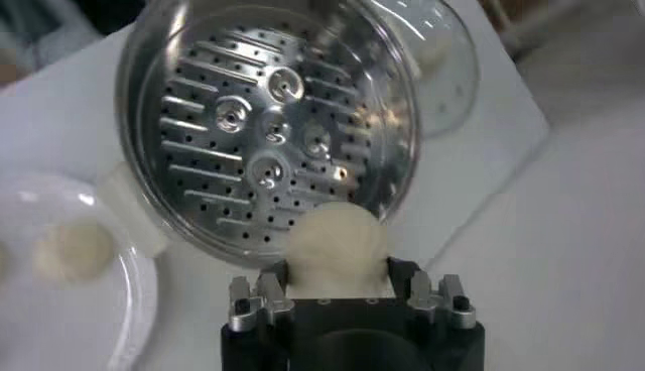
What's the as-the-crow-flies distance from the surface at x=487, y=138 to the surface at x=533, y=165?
The distance is about 105 mm.
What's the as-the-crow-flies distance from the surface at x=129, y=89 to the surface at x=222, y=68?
The distance is about 113 mm.
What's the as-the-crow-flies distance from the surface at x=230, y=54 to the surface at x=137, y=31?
The distance is about 111 mm.
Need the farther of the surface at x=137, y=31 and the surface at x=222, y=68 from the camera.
I think the surface at x=222, y=68.
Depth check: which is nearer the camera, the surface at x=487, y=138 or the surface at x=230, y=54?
Closer: the surface at x=230, y=54
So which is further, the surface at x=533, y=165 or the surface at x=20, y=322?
The surface at x=533, y=165 is further away.
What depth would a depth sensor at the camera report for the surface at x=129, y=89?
That's 280 mm.
